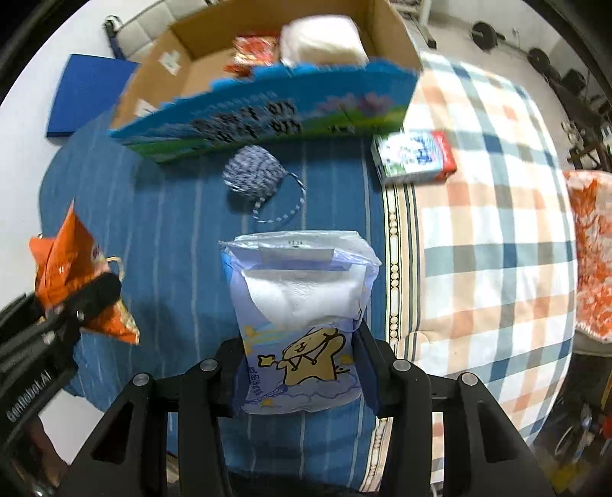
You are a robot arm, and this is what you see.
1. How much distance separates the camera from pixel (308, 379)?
0.097 m
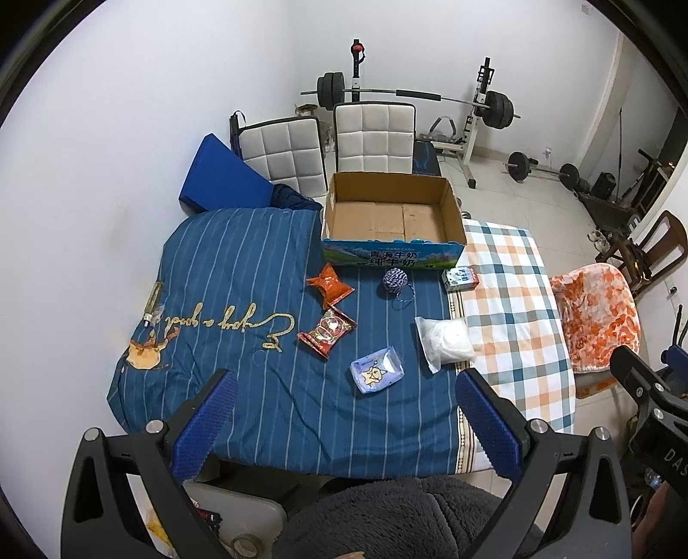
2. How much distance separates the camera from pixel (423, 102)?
1.759 m
